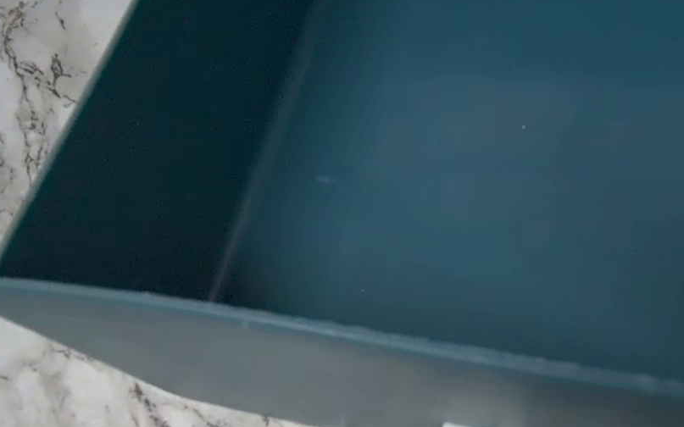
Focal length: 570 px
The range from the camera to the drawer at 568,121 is 16 cm.
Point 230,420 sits 15 cm from the camera.
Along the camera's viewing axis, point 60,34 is 26 cm out.
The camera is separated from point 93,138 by 14 cm.
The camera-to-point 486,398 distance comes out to 8 cm.
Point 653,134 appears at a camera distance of 15 cm.
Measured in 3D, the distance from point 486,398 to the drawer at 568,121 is 10 cm.
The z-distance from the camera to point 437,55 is 19 cm.
